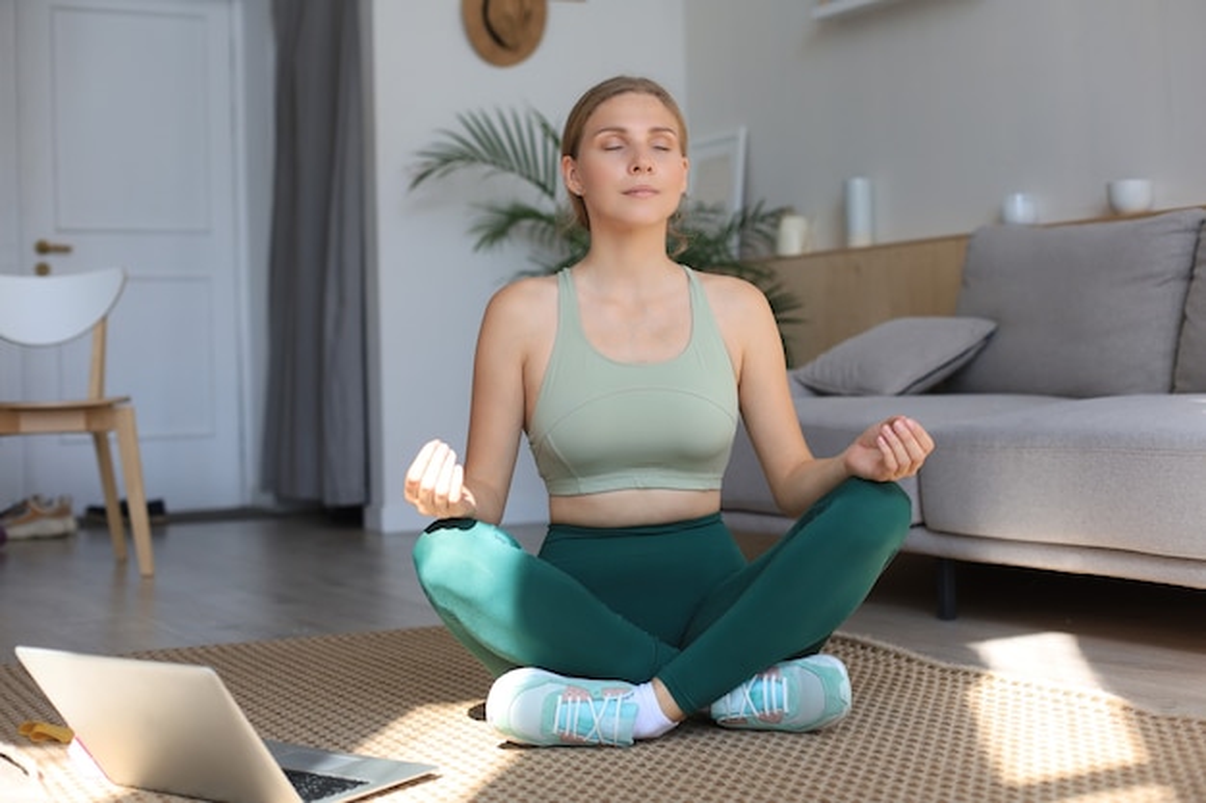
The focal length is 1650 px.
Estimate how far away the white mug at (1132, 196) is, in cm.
388.9
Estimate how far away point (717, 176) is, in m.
5.51
